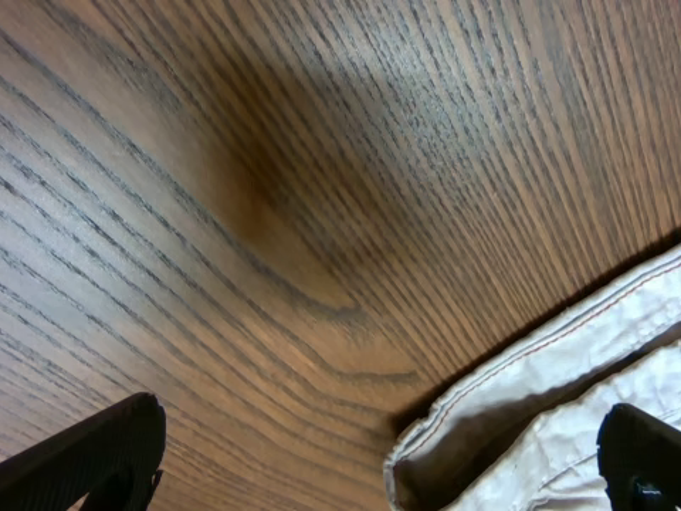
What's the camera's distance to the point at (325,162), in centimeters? 12.5 centimetres
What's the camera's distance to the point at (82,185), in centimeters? 12.0 centimetres
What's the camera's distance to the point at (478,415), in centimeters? 18.0 centimetres
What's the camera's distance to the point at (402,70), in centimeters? 11.6 centimetres
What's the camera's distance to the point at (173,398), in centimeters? 15.6 centimetres
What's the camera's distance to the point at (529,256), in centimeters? 14.9 centimetres
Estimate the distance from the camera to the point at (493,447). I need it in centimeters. 18.8 centimetres
